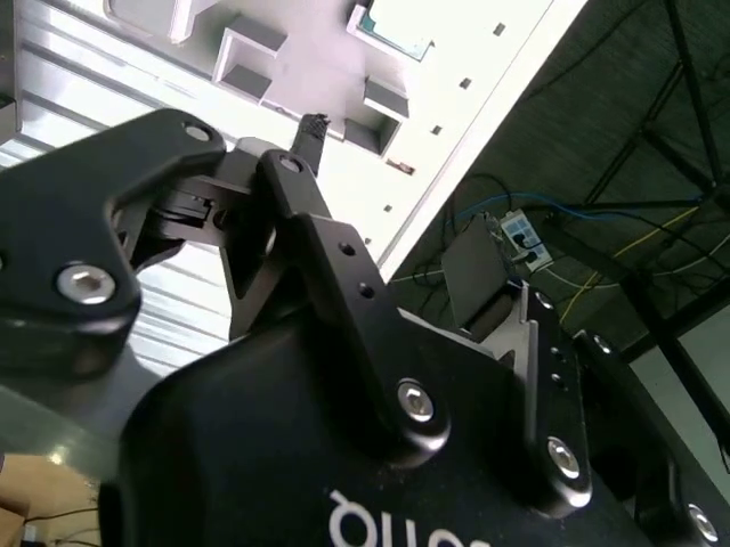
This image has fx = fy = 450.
The camera depth at point column 42, row 37 is 0.316 m.
Point column 639, row 293 and point column 655, row 438 sit about 1.450 m from each other.
Measured from the camera, point column 619, row 162 is 1.197 m away.
As the crow flies, point column 619, row 162 to point column 619, row 388 is 1.292 m.
For point column 655, row 438 versus point column 639, row 293, closer to the camera is point column 655, row 438.
